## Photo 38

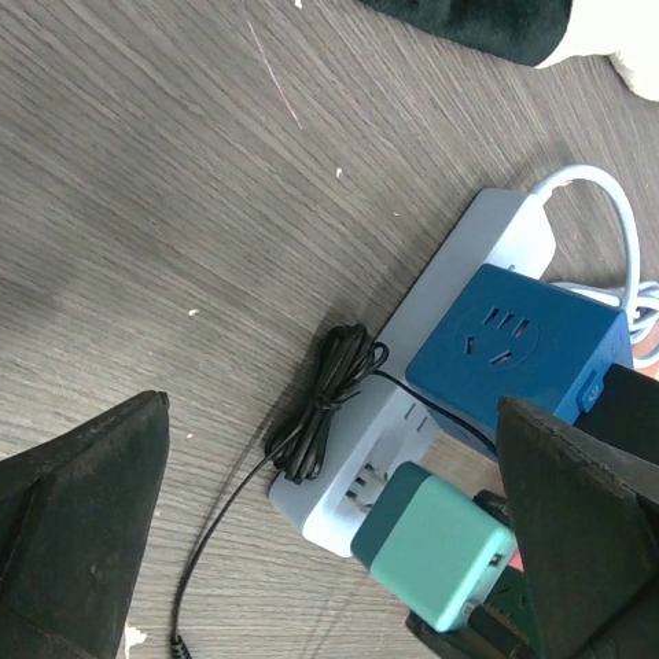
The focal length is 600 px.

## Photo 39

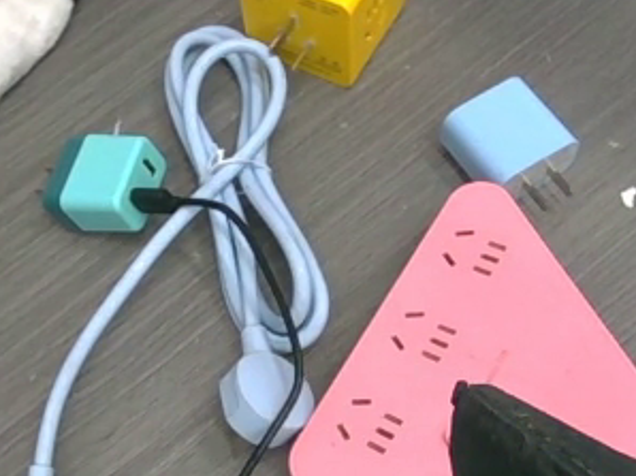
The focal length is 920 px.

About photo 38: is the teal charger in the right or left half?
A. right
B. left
A
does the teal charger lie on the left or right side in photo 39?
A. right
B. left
B
